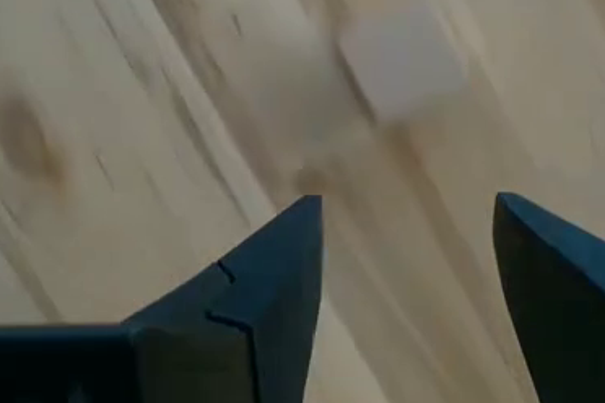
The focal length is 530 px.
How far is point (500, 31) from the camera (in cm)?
18.5
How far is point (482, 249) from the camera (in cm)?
19.1
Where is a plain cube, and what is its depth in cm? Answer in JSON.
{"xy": [399, 62], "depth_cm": 18.6}
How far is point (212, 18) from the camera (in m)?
0.185
